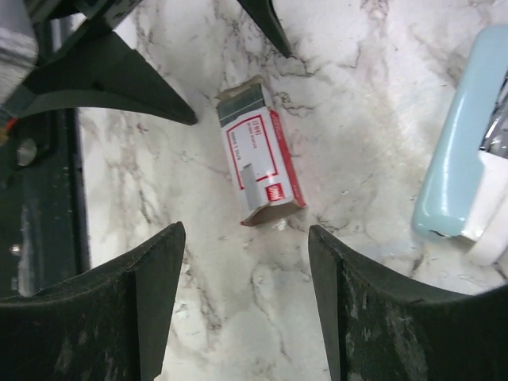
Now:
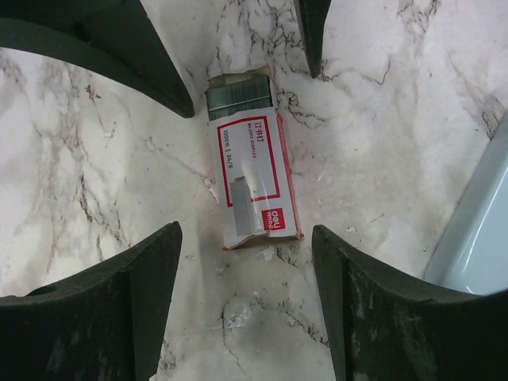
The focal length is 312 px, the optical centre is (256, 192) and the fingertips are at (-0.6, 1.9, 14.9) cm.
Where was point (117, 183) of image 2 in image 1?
[165, 191]
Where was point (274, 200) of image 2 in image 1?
[273, 177]
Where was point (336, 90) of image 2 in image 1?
[318, 82]
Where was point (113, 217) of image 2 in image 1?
[165, 217]
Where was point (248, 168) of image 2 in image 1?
[252, 157]
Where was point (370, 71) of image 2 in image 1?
[344, 59]
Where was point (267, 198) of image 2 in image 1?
[268, 177]
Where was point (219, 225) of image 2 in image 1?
[239, 207]
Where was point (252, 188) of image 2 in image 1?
[256, 171]
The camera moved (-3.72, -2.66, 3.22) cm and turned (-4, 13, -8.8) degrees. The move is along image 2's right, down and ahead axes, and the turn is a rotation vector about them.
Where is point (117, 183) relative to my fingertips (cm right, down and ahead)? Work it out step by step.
Same point in image 1: (165, 191)
Lens distortion: small
Without the rotation = (165, 191) rotated by (4, -13, 8.8) degrees = (84, 147)
Parallax in y = 147 - 183 = -36 px
Pixels from centre = 147 - 192 = -45 px
Depth = (focal length * move down - pixels from centre * move ahead) / parallax = (312 * (-2.66) - (-45) * 3.22) / (-36) = (-829.92 - (-144.9)) / (-36) = -685.02 / (-36) = 19.0 cm
Right of the camera = (x - centre x) * depth / focal length = (117 - 256) * 19.0 / 312 = -8.5 cm
Down from the camera = (y - centre y) * depth / focal length = (183 - 192) * 19.0 / 312 = -0.5 cm
From the fingertips = (right, down, depth) - fingertips = (-8.5, -0.5, 19.0) - (-0.6, 1.9, 14.9) = (-7.9, -2.4, 4.1) cm
If I closed now, would that point be between the fingertips? no
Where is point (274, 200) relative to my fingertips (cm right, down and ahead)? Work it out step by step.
Same point in image 1: (273, 177)
Lens distortion: small
Without the rotation = (273, 177) rotated by (4, -13, 8.8) degrees = (206, 152)
Parallax in x = 206 - 274 = -68 px
Pixels from centre = 206 - 256 = -50 px
Depth = (focal length * move right - pixels from centre * move ahead) / parallax = (312 * (-3.72) - (-50) * 3.22) / (-68) = (-1160.64 - (-161)) / (-68) = -999.64 / (-68) = 14.7 cm
Right of the camera = (x - centre x) * depth / focal length = (274 - 256) * 14.7 / 312 = 0.8 cm
Down from the camera = (y - centre y) * depth / focal length = (200 - 192) * 14.7 / 312 = 0.4 cm
From the fingertips = (right, down, depth) - fingertips = (0.8, 0.4, 14.7) - (-0.6, 1.9, 14.9) = (1.4, -1.5, -0.2) cm
If I closed now, would that point be between the fingertips? maybe
